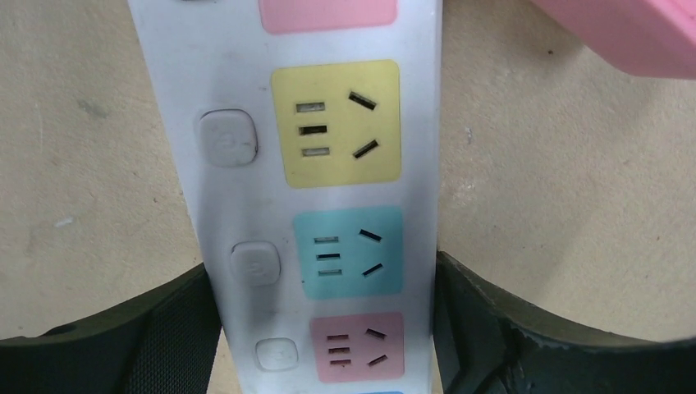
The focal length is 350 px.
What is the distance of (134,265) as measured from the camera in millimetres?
155

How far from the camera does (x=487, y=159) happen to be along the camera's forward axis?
5.25 inches

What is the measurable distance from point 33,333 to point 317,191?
18.0 cm

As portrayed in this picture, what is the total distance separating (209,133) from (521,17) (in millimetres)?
103

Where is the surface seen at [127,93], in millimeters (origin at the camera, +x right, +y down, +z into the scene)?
(-80, -38, 124)

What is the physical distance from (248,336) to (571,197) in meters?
0.132

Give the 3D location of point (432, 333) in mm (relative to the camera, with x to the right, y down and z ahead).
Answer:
(27, 45, 118)

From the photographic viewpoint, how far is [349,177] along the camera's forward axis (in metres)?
0.094

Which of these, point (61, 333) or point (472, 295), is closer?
point (61, 333)

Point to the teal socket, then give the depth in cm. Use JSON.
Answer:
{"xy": [349, 249], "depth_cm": 10.3}

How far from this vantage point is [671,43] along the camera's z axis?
0.230 feet

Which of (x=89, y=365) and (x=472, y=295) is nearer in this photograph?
(x=89, y=365)

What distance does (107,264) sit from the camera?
155 mm

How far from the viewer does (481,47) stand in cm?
11.7

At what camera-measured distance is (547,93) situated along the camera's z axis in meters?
0.123

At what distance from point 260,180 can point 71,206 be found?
0.339 ft

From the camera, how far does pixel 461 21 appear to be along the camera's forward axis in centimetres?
11.4

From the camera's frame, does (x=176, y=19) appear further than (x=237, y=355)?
No
